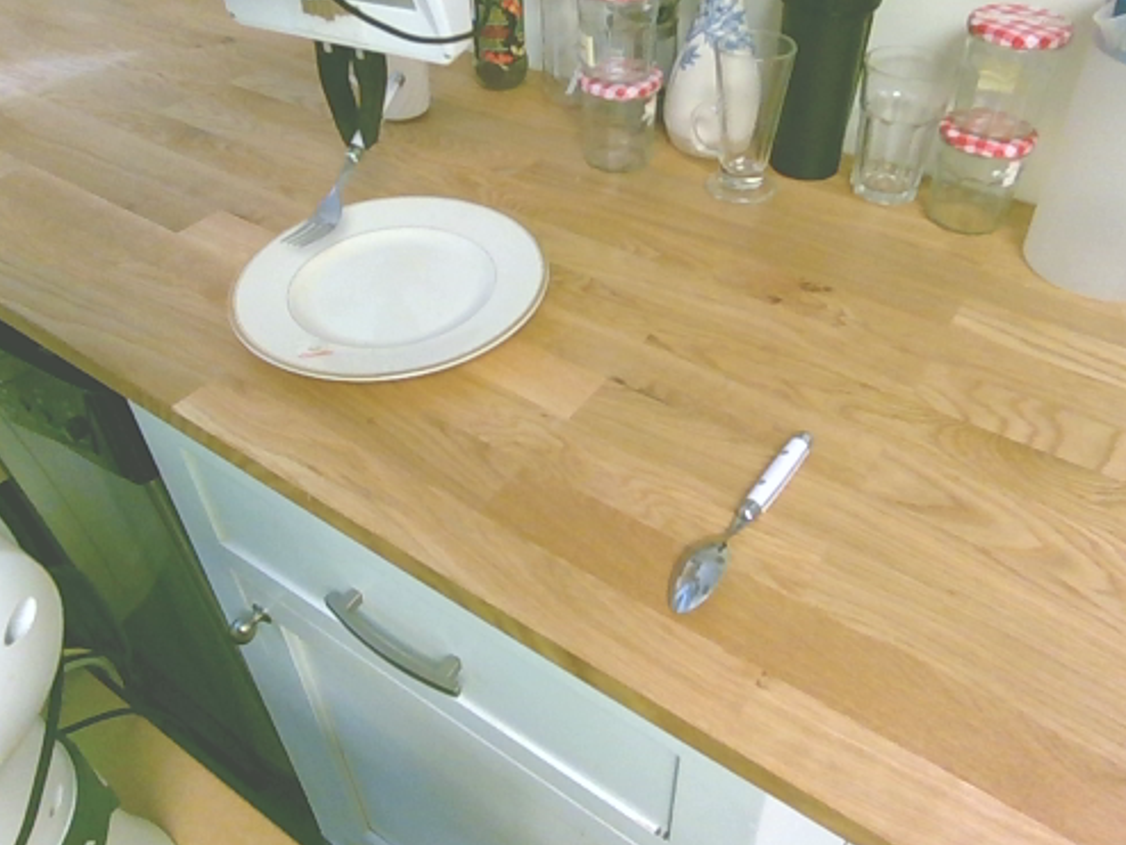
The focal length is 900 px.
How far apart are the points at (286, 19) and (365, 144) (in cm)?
11.5
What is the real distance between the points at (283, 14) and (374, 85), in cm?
8.4
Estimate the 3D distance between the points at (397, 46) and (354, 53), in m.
0.047
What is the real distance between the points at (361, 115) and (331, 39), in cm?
6.4
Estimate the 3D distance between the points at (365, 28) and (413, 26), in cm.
4.2
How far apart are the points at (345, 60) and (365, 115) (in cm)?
4.5
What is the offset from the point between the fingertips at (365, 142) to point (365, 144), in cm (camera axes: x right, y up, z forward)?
0.3, -0.5, -1.3
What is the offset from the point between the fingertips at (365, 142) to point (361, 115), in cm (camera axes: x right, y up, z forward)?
0.4, 1.6, -3.2
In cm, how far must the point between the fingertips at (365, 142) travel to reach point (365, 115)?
3.8
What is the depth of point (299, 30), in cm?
70.1
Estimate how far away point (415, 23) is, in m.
0.662
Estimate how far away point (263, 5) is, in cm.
69.7
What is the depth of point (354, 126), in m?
0.758
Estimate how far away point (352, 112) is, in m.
0.750
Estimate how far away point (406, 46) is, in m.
0.677
